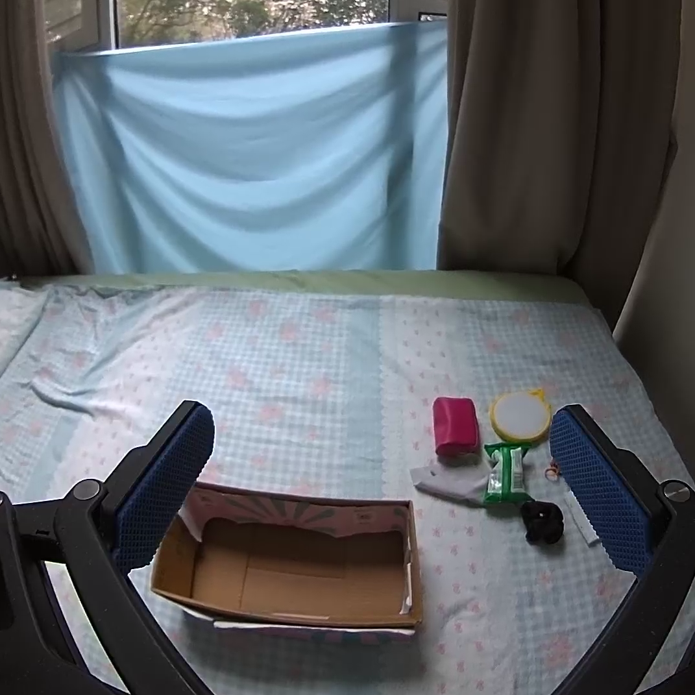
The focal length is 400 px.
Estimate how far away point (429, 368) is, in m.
0.767
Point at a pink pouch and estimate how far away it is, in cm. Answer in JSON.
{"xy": [457, 435], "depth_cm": 59.7}
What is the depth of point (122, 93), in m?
0.917
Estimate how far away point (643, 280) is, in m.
0.929
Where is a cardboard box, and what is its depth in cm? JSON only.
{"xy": [266, 560], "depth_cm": 45.0}
